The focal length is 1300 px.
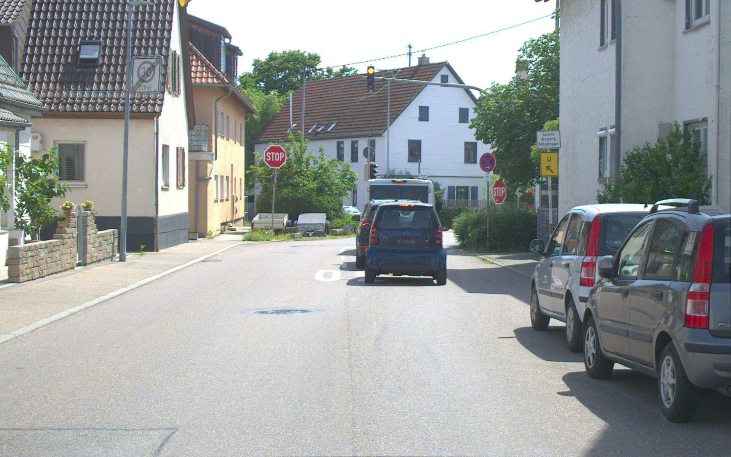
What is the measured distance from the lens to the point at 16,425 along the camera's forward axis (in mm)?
8912

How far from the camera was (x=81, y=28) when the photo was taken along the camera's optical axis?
127ft

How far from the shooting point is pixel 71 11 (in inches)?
1540

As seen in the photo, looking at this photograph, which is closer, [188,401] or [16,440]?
[16,440]

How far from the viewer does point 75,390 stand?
10.6 meters

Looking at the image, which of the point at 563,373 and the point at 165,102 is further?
the point at 165,102

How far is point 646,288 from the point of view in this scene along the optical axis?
33.5 ft

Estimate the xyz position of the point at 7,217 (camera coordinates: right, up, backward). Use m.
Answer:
(-7.24, 0.13, -26.52)

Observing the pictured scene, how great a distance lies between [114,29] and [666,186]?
20.4 m

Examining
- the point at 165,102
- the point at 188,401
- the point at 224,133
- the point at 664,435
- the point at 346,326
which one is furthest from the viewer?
the point at 224,133

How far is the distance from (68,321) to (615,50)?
15.1 meters

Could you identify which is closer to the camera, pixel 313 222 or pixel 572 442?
pixel 572 442

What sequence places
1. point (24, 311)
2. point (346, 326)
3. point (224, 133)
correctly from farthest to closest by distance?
point (224, 133) → point (24, 311) → point (346, 326)

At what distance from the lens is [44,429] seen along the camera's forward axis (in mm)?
8731

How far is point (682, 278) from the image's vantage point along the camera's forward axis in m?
8.93

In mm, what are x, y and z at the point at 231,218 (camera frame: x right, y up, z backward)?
(-5688, 256, -56305)

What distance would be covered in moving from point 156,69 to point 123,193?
22.8 feet

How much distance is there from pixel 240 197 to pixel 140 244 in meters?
23.9

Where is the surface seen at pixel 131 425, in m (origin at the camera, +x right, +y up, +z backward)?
(-1.57, -1.36, -8.86)

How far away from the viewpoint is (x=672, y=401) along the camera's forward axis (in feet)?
30.7

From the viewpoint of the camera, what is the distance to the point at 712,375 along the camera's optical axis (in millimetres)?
8727

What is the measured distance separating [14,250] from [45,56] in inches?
515

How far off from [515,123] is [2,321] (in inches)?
1045
